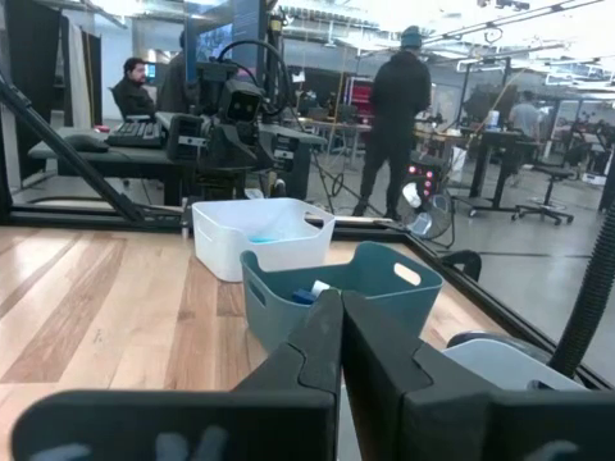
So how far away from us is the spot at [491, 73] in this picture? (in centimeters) 435.3
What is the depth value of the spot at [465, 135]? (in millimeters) 4476
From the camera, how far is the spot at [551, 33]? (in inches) 165.8
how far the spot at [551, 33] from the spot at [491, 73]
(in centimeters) 66.2
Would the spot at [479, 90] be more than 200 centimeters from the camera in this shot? yes
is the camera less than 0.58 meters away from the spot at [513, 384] yes
